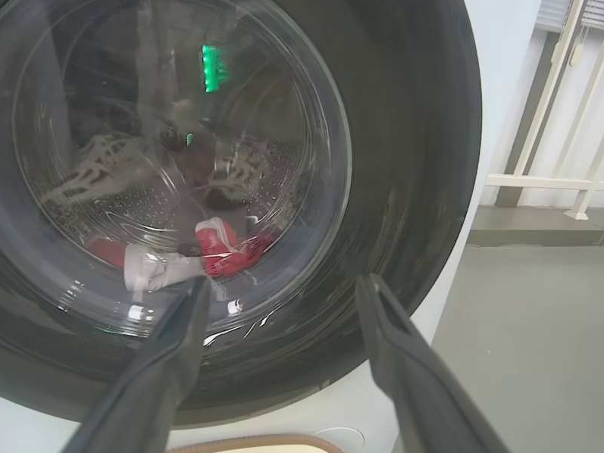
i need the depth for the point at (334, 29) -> 10.4 inches
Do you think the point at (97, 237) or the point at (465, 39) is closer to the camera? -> the point at (465, 39)
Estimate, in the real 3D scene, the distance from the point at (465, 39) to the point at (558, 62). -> 58.3 inches
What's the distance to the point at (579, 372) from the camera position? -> 33.4 inches
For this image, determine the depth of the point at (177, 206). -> 16.8 inches
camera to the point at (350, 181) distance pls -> 13.0 inches
